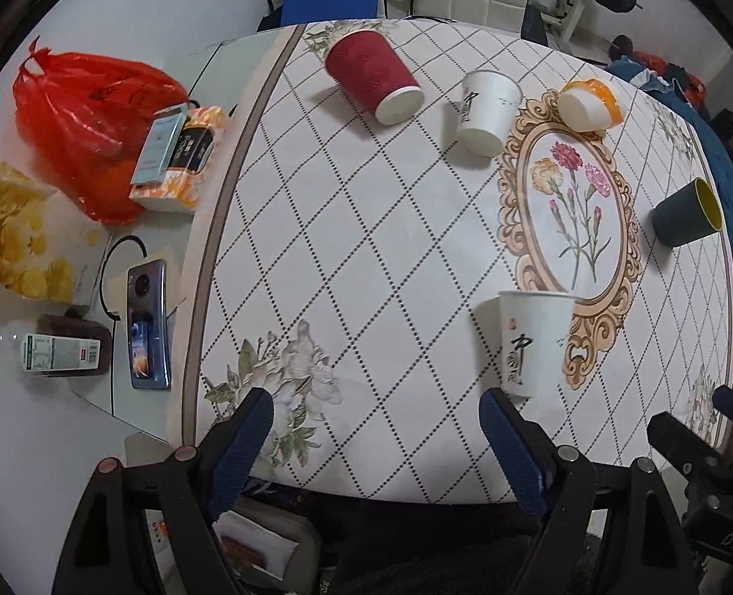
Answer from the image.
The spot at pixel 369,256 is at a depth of 30 cm.
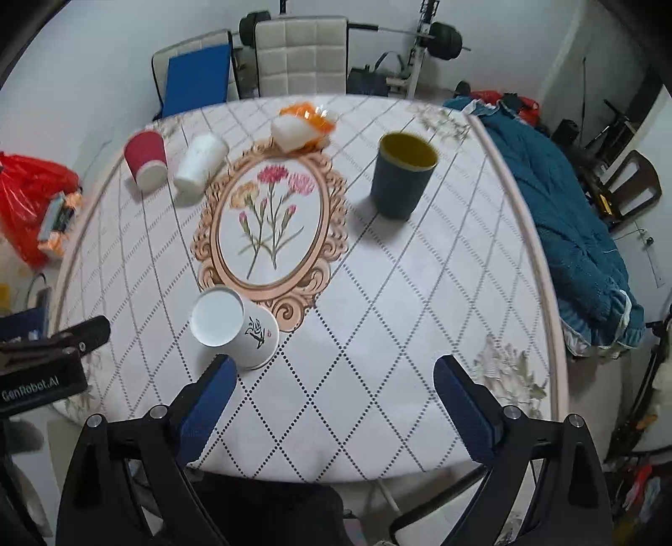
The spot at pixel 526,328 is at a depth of 29 cm.
